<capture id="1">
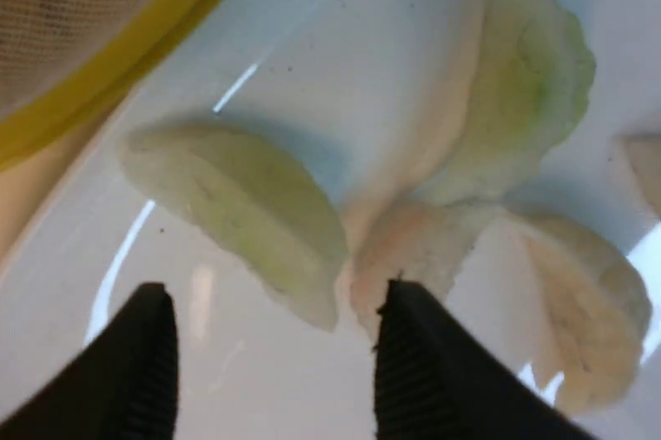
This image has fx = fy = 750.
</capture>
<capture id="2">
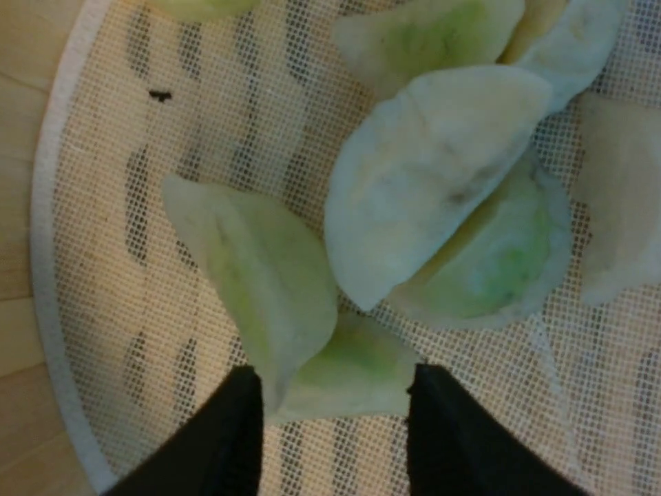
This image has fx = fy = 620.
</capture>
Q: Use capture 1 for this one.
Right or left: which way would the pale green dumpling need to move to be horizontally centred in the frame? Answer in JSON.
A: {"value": "right"}
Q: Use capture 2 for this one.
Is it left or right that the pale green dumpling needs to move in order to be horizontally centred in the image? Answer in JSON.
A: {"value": "left"}
